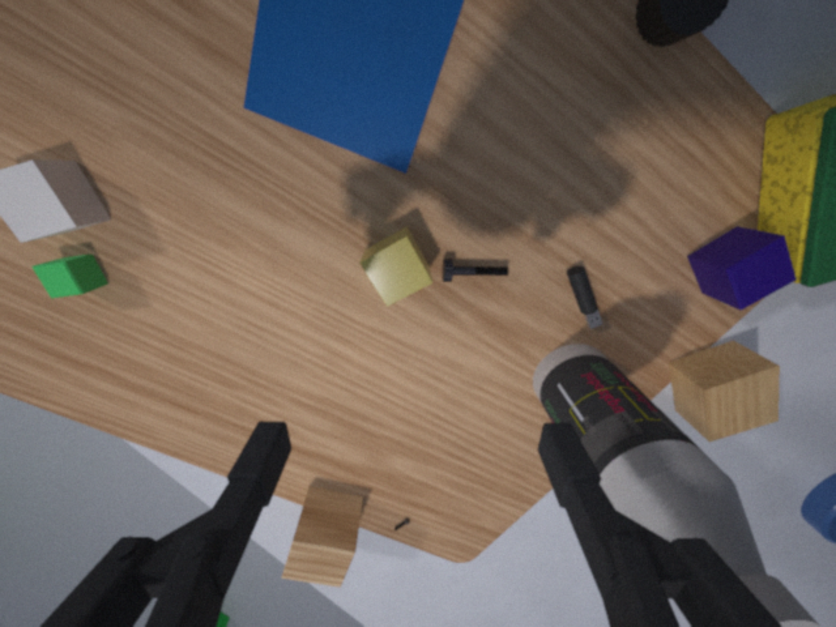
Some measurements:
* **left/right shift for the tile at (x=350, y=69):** Left by 3 centimetres
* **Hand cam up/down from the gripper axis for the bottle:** Down
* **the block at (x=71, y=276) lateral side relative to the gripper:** Left
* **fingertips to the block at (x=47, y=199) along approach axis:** 10 centimetres
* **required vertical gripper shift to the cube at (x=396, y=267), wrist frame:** Up by 3 centimetres
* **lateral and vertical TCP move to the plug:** Right by 11 centimetres, then up by 0 centimetres
